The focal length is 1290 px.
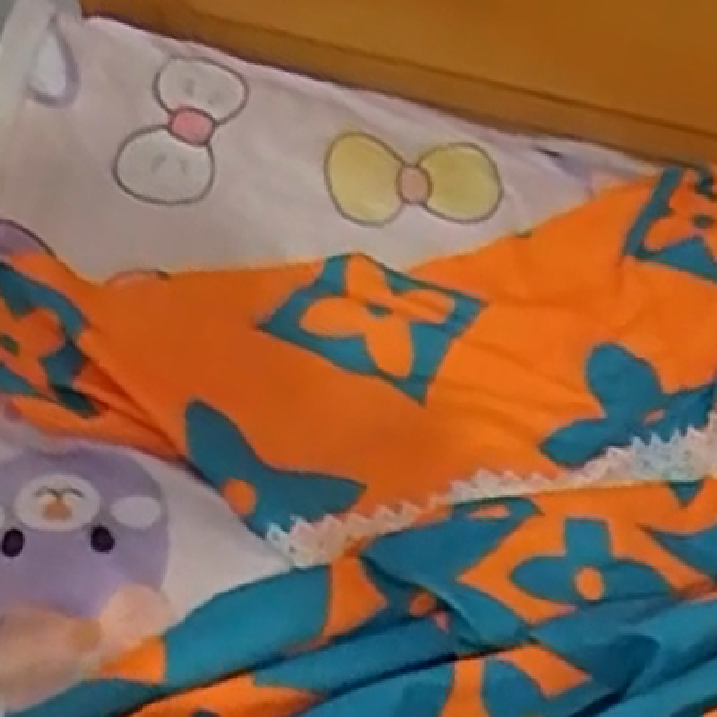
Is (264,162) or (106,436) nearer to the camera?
(106,436)

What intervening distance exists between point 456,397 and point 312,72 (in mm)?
386

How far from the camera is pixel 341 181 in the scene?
3.625ft

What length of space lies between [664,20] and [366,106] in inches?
10.45

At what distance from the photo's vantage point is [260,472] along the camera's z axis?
2.993 ft

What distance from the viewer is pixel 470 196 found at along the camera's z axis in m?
1.103

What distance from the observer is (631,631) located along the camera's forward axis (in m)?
0.767

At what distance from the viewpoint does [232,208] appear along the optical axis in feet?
3.612

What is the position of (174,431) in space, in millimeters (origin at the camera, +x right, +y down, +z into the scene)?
(-131, 52, 916)

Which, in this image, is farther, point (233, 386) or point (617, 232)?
point (617, 232)

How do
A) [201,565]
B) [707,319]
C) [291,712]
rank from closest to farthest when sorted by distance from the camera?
[291,712] < [201,565] < [707,319]

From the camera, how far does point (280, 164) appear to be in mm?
1116

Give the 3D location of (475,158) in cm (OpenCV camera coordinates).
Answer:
(10.1, -17.3, 113.1)

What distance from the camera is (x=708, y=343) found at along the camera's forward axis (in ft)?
3.291

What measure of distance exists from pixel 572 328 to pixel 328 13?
37.7cm

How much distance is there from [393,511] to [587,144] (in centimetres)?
43.8

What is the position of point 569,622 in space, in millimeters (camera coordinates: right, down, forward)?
(130, 164, 806)

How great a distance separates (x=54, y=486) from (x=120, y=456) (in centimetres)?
5.0

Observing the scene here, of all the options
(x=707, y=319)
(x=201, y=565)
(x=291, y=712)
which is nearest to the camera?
(x=291, y=712)

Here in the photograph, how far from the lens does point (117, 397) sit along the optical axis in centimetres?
92.0

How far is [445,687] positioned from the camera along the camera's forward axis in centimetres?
78.5

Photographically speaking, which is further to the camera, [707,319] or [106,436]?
[707,319]

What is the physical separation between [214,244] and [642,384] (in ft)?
1.193
